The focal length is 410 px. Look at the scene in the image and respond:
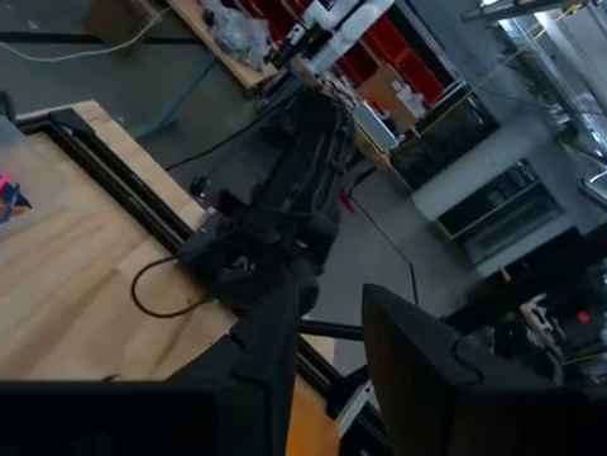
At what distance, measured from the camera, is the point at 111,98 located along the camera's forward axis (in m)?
2.547

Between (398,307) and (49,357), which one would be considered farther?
(49,357)

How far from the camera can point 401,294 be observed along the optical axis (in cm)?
436.3

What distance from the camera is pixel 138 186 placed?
76.1 centimetres

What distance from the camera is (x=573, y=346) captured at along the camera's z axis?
4692mm

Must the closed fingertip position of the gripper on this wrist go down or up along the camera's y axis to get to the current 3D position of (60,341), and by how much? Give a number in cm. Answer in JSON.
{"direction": "down", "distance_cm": 11.9}

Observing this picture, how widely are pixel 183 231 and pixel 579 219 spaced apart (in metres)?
6.144

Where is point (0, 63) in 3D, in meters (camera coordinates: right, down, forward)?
(-1.505, -0.814, 1.991)

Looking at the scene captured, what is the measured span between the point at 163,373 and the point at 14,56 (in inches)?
90.40

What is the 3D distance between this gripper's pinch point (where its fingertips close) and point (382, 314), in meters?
0.025

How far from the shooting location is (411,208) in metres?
5.931

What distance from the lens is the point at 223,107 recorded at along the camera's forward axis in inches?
149.99

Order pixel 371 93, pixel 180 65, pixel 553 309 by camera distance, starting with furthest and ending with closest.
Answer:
pixel 553 309
pixel 180 65
pixel 371 93

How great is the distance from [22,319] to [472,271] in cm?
605.4

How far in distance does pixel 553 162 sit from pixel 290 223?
5.902 m

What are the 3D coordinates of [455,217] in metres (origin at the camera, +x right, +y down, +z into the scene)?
(2.200, -0.155, 5.955)

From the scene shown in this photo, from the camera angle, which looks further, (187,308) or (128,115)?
(128,115)

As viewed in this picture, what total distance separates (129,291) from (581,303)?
5699 millimetres

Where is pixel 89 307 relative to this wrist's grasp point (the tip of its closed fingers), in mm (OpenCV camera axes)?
(-301, 88, 441)

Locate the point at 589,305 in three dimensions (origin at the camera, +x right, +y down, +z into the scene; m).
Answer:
(3.410, 0.927, 4.886)

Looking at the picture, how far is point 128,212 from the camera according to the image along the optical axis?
72.3 cm

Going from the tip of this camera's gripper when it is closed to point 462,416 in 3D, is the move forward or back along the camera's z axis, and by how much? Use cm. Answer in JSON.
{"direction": "back", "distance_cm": 5.3}

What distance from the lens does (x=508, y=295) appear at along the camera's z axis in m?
0.668

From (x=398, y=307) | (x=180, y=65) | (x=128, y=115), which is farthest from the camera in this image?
(x=180, y=65)

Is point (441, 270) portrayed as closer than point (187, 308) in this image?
No

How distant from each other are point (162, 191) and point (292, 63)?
1644mm

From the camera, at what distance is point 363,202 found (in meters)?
5.338
